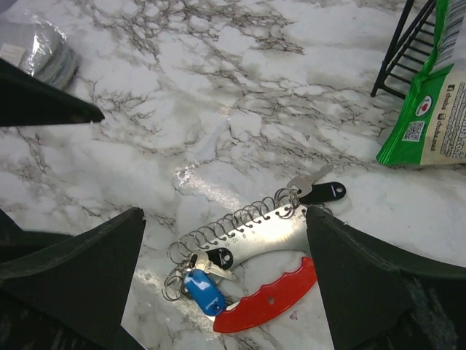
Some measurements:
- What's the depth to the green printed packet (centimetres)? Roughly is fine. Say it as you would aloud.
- Twenty-four centimetres
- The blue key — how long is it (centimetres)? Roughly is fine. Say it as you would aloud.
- Five centimetres
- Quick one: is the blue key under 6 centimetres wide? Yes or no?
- Yes
